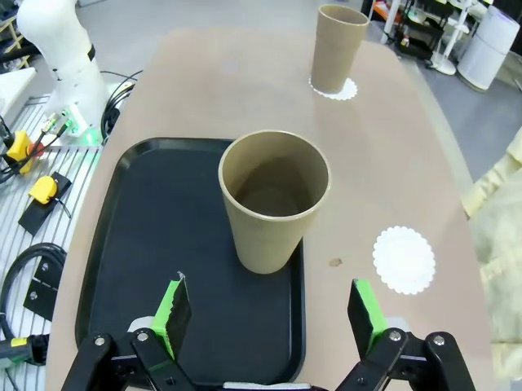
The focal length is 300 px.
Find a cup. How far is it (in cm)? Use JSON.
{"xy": [274, 174], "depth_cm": 28.3}
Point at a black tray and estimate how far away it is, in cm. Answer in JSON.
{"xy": [164, 226], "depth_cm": 36.7}
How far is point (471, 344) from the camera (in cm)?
29.9
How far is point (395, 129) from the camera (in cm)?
48.9
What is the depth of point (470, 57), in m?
2.057
